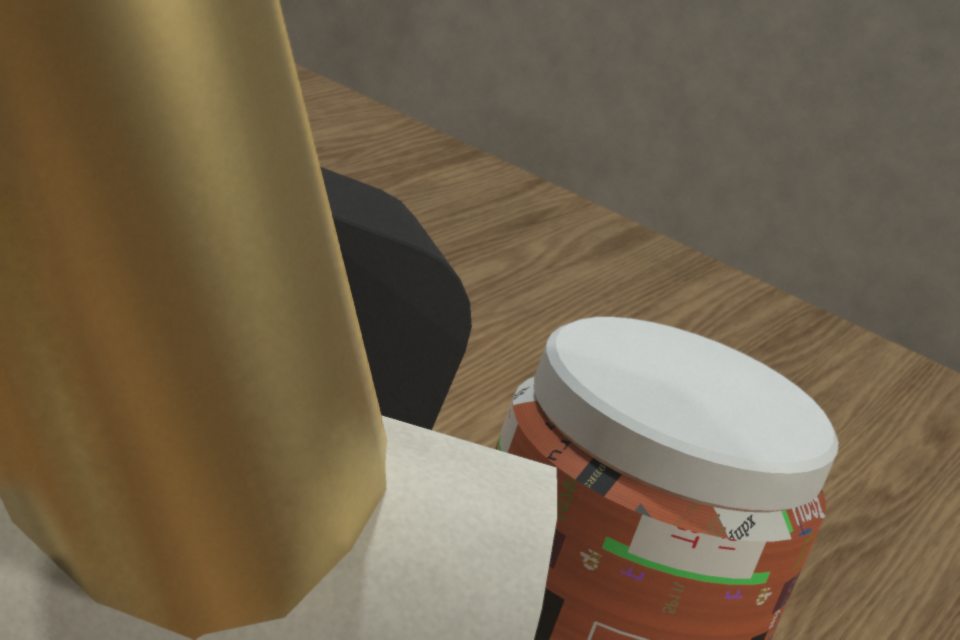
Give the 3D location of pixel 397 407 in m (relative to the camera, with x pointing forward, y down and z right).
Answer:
(0.342, 0.016, -0.015)

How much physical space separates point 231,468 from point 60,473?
0.052ft

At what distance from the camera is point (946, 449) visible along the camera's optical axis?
0.848 meters

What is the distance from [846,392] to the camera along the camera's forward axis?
87.5 cm

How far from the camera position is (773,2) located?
3512 mm

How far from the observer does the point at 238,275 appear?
0.559 feet

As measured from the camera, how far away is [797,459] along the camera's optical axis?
48.3 cm

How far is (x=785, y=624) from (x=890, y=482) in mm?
162

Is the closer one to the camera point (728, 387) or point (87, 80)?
point (87, 80)

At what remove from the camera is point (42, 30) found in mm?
150

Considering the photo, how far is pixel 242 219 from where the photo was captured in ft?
0.552

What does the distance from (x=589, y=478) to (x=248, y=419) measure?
307 millimetres

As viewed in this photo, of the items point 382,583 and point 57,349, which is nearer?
point 57,349

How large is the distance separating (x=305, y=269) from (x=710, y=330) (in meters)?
0.726

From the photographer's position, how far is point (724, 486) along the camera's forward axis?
0.473 metres

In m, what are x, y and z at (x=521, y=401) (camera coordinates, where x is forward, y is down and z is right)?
(0.509, 0.022, 0.011)

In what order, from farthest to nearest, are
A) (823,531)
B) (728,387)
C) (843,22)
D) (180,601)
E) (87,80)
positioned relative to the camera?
1. (843,22)
2. (823,531)
3. (728,387)
4. (180,601)
5. (87,80)
